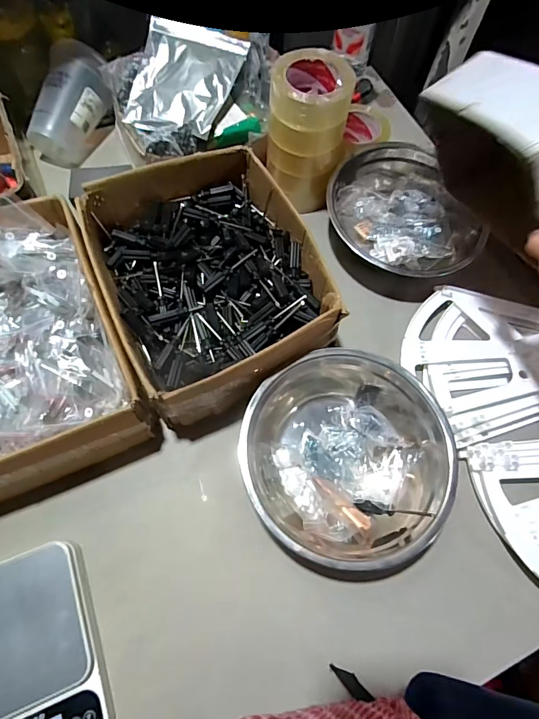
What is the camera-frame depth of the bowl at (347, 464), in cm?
51.0
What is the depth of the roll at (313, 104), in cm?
55.6
